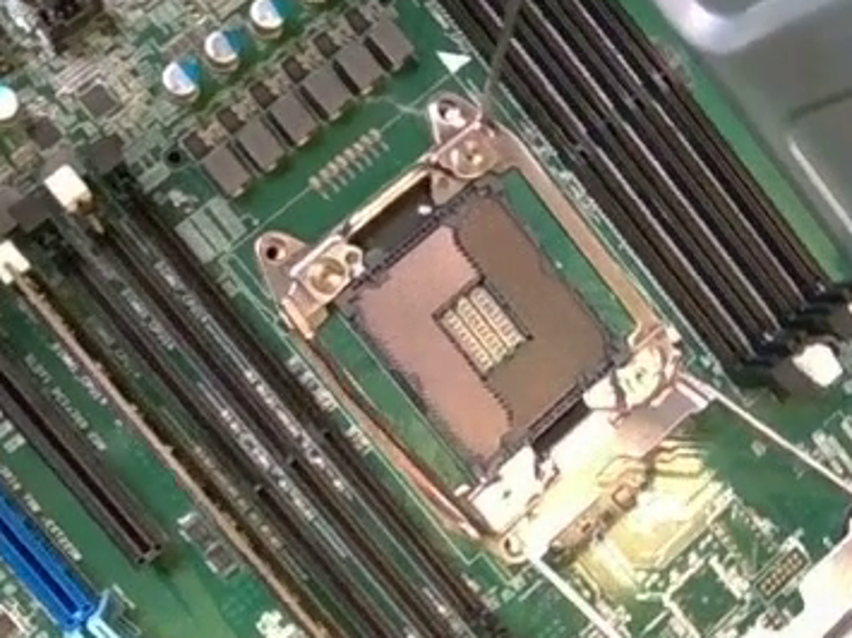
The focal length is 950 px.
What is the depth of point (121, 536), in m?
0.211
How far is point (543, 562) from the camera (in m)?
0.236
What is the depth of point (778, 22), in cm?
22.1
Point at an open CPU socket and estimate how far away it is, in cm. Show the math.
Pixel: (478, 324)
Edges: (377, 196), (619, 510)
Apparent size = sqrt((619 - 377)^2 + (510 - 196)^2) = 396 px
True size: about 10.0 cm
Depth = focal length * true size / apparent size = 950 * 10.0 / 396 = 24.0 cm
